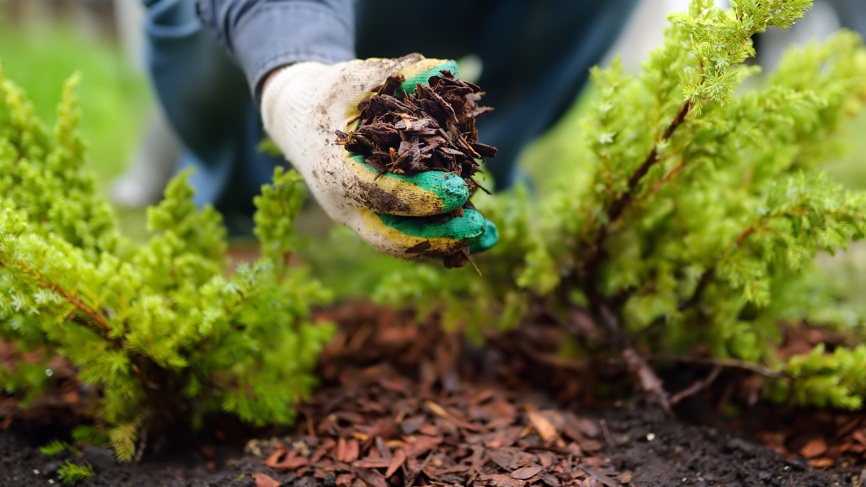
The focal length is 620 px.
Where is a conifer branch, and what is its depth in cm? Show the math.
Position in the image: (627, 196)
Edges: (583, 272), (687, 101)
Apparent size = sqrt((687 - 583)**2 + (272 - 101)**2) = 200 px
Physical size ~ 14.2 cm
Distance = focal length * physical size / apparent size = 620 * 14.2 / 200 = 44.0 cm
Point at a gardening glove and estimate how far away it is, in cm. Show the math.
Position in the image: (353, 178)
Edges: (284, 69), (454, 253)
Apparent size = sqrt((454 - 284)**2 + (253 - 69)**2) = 251 px
Physical size ~ 14.6 cm
Distance = focal length * physical size / apparent size = 620 * 14.6 / 251 = 36.1 cm
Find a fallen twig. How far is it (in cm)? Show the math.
Position in the image: (720, 364)
Edges: (647, 357), (784, 374)
Apparent size = sqrt((784 - 647)**2 + (374 - 357)**2) = 138 px
Physical size ~ 9.9 cm
Distance = focal length * physical size / apparent size = 620 * 9.9 / 138 = 44.5 cm
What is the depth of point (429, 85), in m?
0.351
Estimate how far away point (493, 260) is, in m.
0.521
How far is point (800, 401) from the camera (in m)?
0.452
